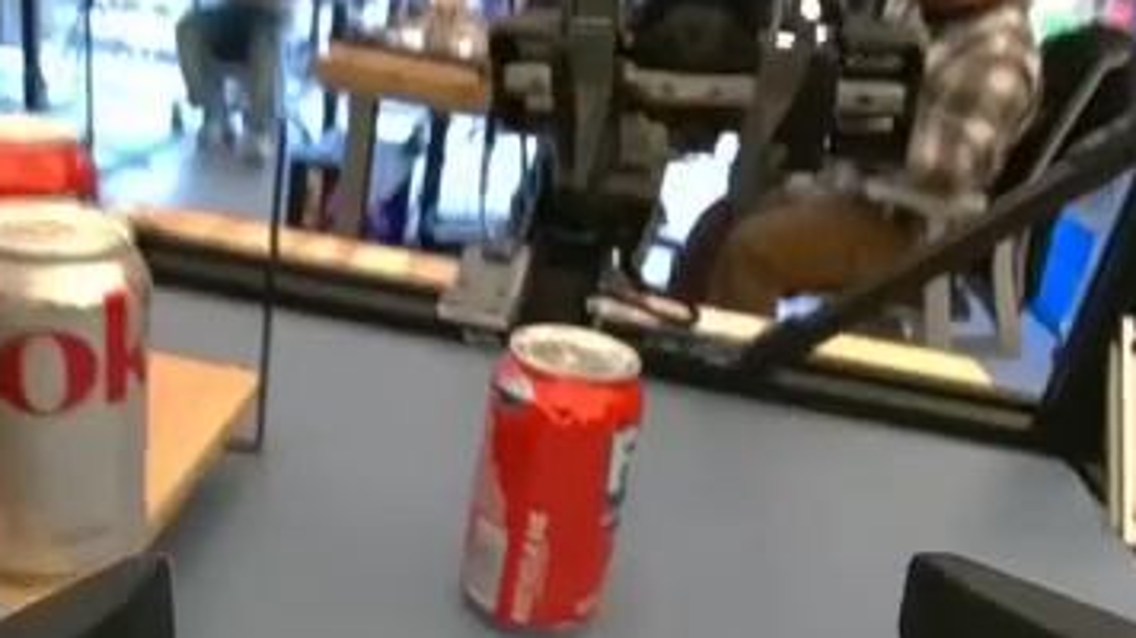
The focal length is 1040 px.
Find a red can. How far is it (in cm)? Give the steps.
Location: (566, 381)
Edges: (526, 630), (579, 326)
Span in pixels = sqrt((579 - 526)^2 + (630 - 326)^2) = 309 px
Actual span ≈ 13.6 cm
Distance = focal length * actual span / span in pixels = 1040 * 13.6 / 309 = 45.8 cm
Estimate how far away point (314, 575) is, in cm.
48.1
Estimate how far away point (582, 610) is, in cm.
46.5
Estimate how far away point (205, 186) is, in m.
3.58
